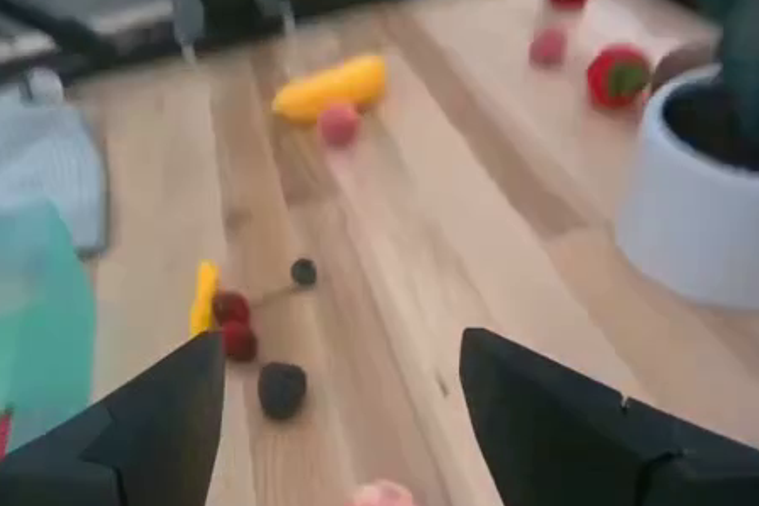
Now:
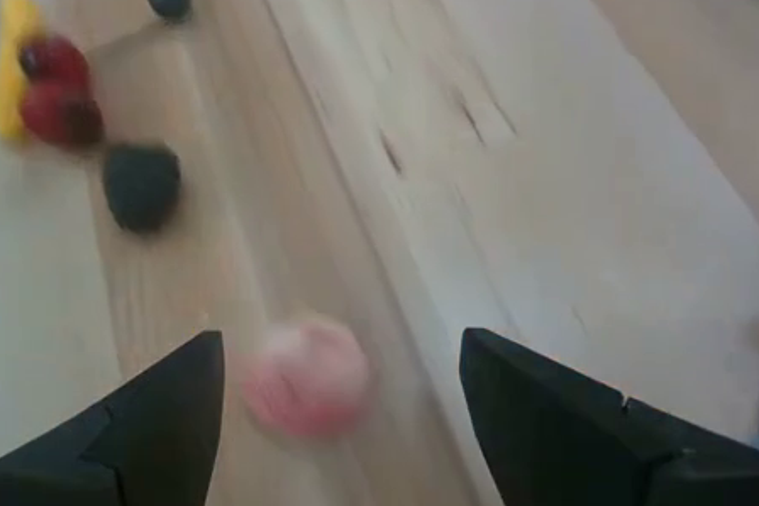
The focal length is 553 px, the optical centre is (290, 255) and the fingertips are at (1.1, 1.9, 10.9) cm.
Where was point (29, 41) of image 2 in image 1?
[217, 294]
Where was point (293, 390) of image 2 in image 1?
out of view
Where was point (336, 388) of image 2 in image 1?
out of view
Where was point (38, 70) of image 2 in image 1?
[222, 311]
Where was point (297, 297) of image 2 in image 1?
[376, 468]
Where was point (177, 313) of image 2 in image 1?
[297, 478]
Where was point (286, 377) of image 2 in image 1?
out of view
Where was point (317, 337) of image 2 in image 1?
[388, 493]
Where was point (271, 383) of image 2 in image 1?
out of view
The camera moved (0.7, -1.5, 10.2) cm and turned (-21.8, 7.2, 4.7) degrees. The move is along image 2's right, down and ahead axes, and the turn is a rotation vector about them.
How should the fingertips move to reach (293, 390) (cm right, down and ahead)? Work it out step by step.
In image 1: out of view, so can't triangulate
Depth ~ 12.5 cm
Right of the camera = (x - centre x) * depth / focal length = (293 - 290) * 12.5 / 553 = 0.1 cm
Down from the camera = (y - centre y) * depth / focal length = (390 - 255) * 12.5 / 553 = 3.1 cm
Offset = (right, down, depth) - fingertips = (0.1, 3.1, 12.5) - (1.1, 1.9, 10.9) = (-1.0, 1.2, 1.6) cm
Is that point where the fingertips would close? maybe
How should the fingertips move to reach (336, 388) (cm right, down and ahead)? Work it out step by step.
In image 1: out of view, so can't triangulate
Depth ~ 12.5 cm
Right of the camera = (x - centre x) * depth / focal length = (336 - 290) * 12.5 / 553 = 1.0 cm
Down from the camera = (y - centre y) * depth / focal length = (388 - 255) * 12.5 / 553 = 3.0 cm
Offset = (right, down, depth) - fingertips = (1.0, 3.0, 12.5) - (1.1, 1.9, 10.9) = (-0.1, 1.1, 1.6) cm
Is that point where the fingertips would close? maybe
